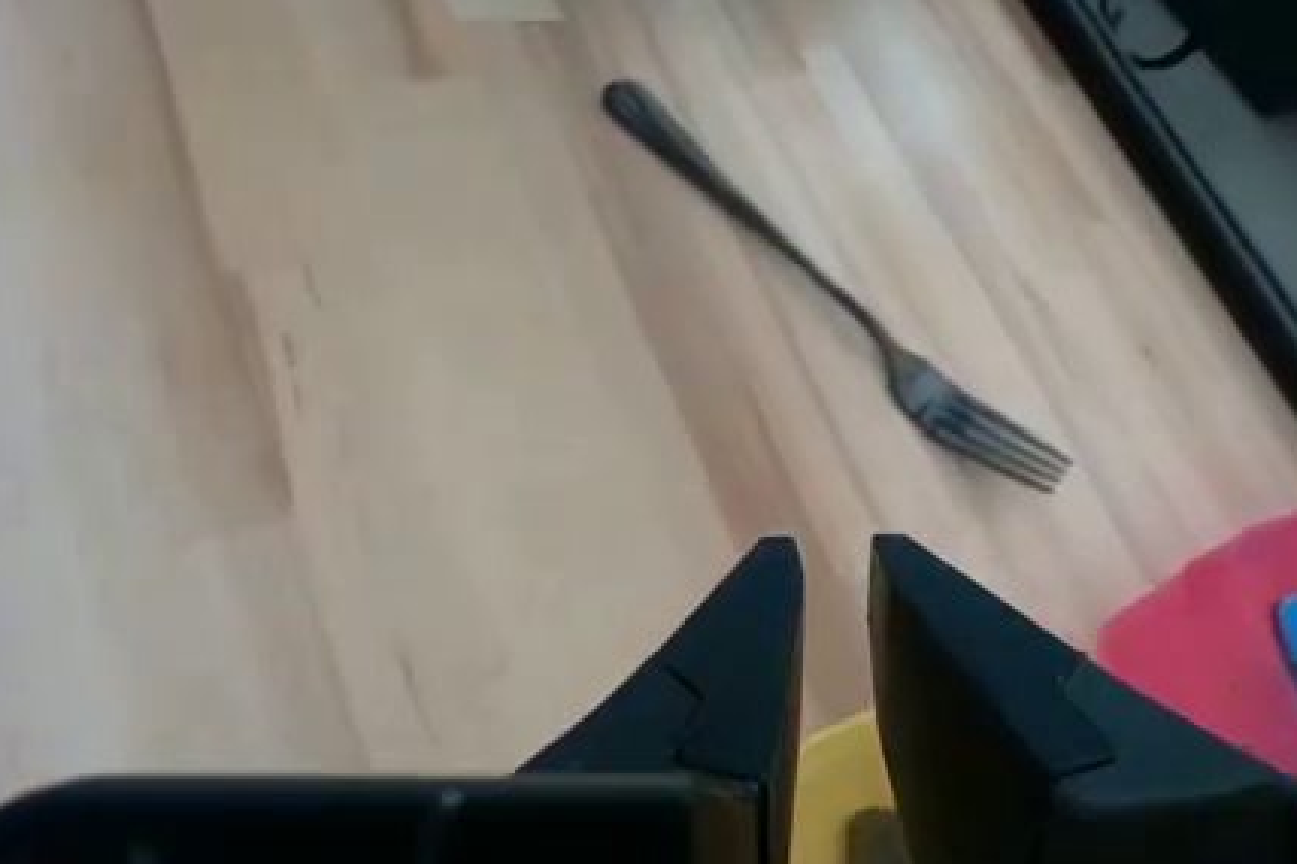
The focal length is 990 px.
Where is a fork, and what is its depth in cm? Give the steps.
Pixel: (956, 416)
Edge pixels: (604, 102), (1047, 490)
Size in pixels = sqrt((1047 - 604)^2 + (490 - 102)^2) = 589 px
Physical size ≈ 20.7 cm
Depth = focal length * physical size / size in pixels = 990 * 20.7 / 589 = 34.8 cm
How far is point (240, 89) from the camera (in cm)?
29.5
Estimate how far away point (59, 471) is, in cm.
22.7
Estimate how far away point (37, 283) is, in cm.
24.5
